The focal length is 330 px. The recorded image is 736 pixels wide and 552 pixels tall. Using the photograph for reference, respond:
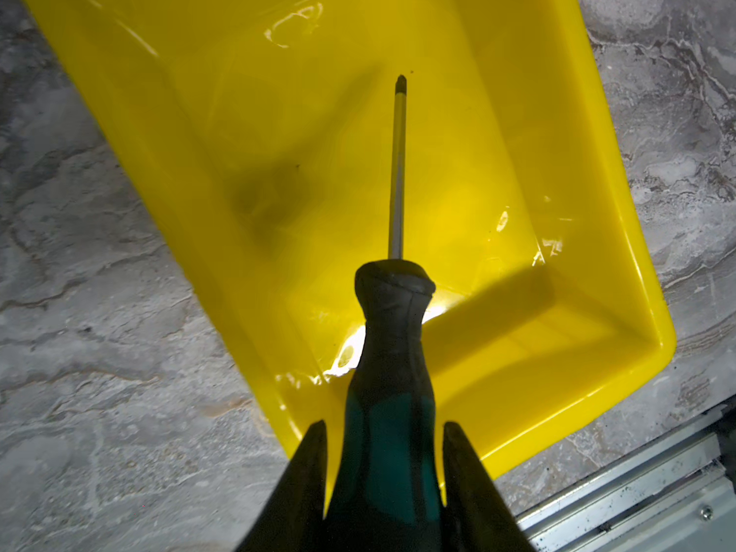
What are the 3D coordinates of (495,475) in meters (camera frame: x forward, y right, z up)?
(0.152, 0.059, -0.086)

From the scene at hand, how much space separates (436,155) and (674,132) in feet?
0.57

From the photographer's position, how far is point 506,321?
0.702 ft

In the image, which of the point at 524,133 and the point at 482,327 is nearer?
the point at 524,133

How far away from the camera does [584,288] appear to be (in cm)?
18.2

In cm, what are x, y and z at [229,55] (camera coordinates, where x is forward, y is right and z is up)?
(17.5, -7.2, 10.9)

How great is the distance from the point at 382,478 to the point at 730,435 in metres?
0.34

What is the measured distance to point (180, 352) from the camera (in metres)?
0.20

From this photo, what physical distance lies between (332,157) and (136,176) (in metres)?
0.10

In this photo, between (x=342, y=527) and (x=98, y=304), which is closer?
(x=342, y=527)

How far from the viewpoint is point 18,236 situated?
0.19 m

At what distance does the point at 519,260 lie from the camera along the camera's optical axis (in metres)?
0.21

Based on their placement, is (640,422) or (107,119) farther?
(640,422)

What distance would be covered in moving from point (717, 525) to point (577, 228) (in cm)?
30.2

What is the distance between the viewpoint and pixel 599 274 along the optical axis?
162 mm

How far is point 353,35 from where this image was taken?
0.18 metres

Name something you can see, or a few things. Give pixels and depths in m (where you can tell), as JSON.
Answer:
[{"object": "screwdriver", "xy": [391, 331]}, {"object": "bin", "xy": [240, 106], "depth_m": 0.180}]

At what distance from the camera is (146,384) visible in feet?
0.67
